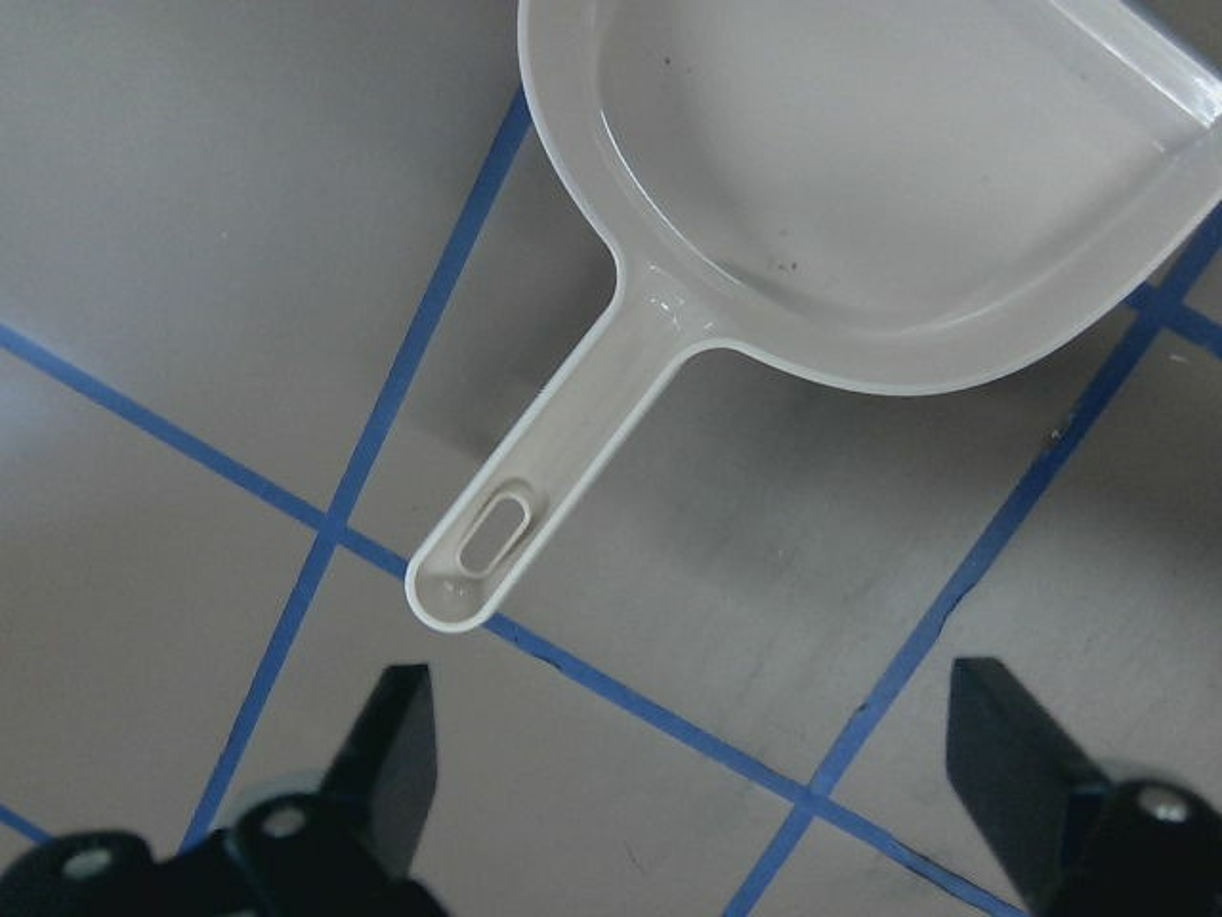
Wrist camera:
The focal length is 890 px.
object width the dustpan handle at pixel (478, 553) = 1 inch
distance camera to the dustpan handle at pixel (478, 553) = 12 inches
